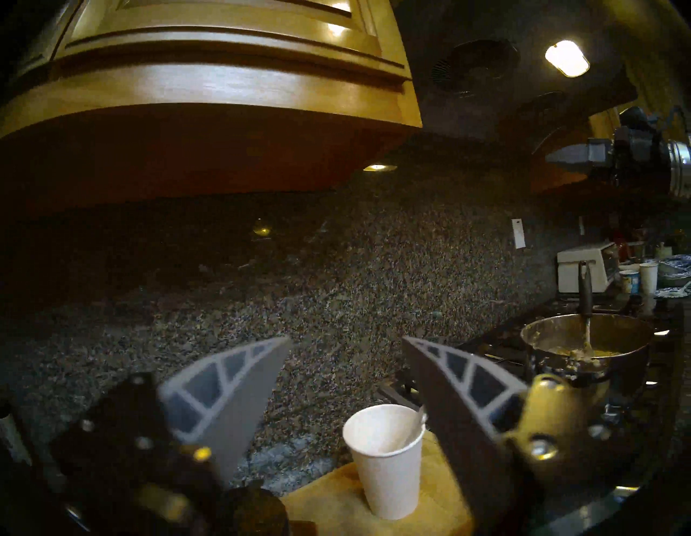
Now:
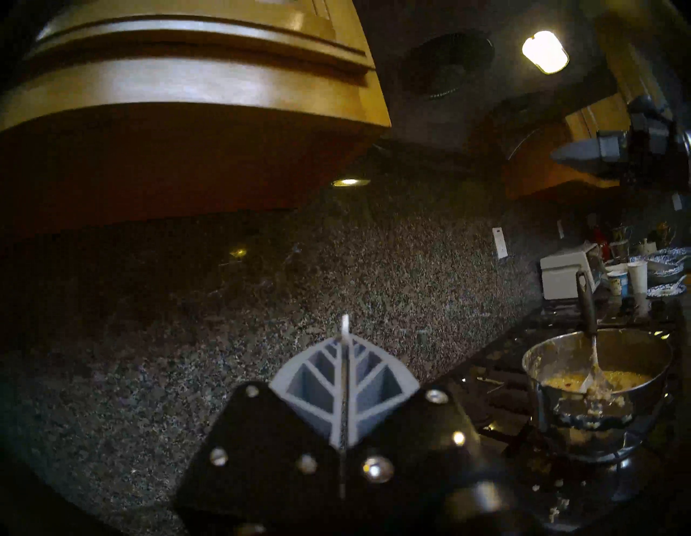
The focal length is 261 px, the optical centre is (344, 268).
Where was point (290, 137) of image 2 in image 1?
[339, 134]
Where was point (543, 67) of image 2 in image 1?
[565, 72]
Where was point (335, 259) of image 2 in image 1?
[364, 237]
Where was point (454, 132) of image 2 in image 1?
[480, 125]
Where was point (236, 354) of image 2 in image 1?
[277, 311]
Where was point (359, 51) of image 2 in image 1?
[399, 64]
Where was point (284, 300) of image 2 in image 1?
[319, 269]
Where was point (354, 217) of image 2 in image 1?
[382, 201]
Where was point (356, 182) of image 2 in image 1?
[385, 167]
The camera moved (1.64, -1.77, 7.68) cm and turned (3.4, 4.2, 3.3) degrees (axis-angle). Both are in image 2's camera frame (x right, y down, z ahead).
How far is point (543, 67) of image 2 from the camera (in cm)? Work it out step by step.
Same point in image 1: (565, 72)
Lens distortion: too large to triangulate
Estimated depth ~ 47.9 cm
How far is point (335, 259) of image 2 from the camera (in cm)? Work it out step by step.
Same point in image 1: (364, 237)
Lens distortion: small
Without the rotation = (364, 237) rotated by (-3.4, -4.2, -3.3) degrees = (343, 252)
Disparity in x = 343 - 335 = 8 px, too small to triangulate
Estimated depth ~ 54.9 cm
